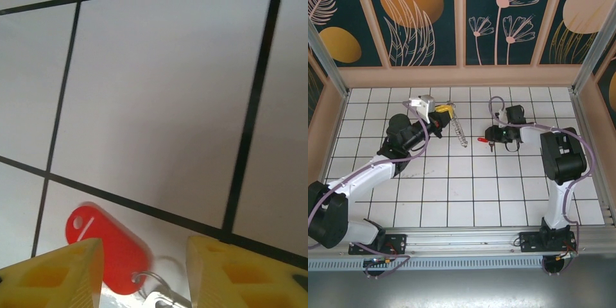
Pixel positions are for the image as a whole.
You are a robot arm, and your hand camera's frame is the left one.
Q: If I wanted my jaws lined up with the key @ (115, 251), how far would I slide sideways, in millimetres? Just the number. Count right as positive.
A: -13
Q: In the image, to point at the key @ (115, 251), up or down for the end effector?
A: down
Q: What's the depth to the key @ (115, 251), in millimetres? Just the number.
A: 116
